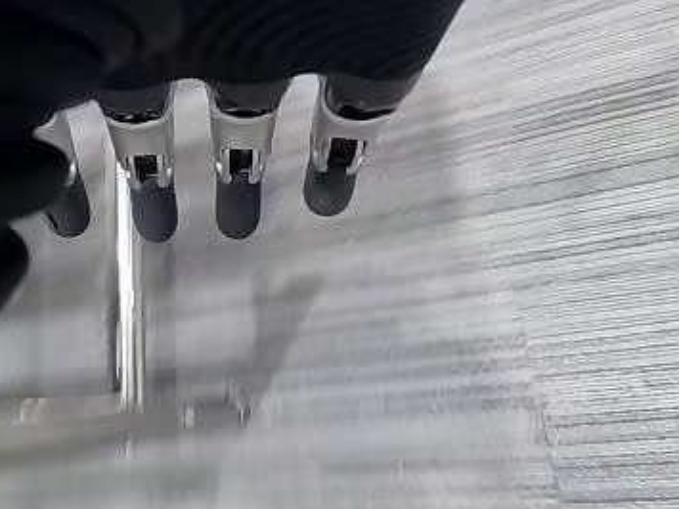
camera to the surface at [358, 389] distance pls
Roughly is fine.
Estimated at 0.64 metres.
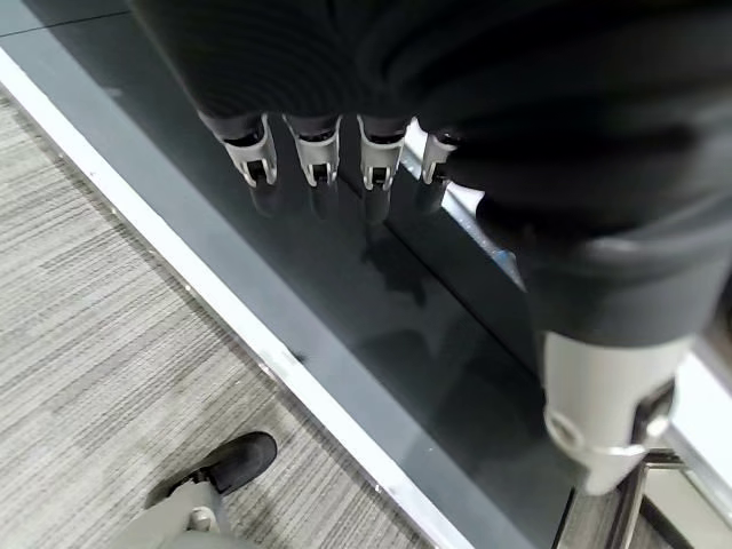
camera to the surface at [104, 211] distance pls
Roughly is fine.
Estimated at 0.62 metres.
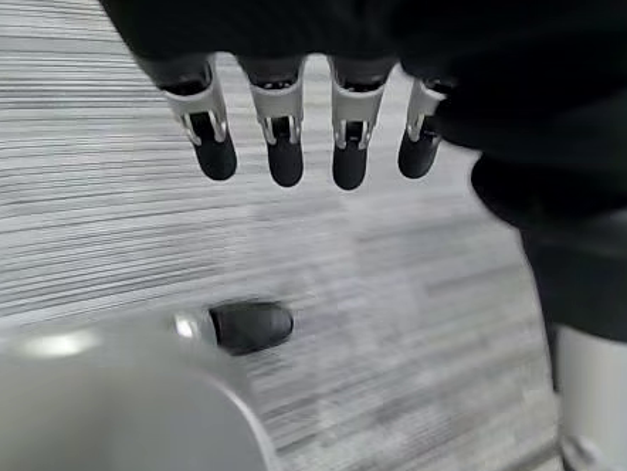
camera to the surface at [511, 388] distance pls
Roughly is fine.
Estimated at 0.78 metres.
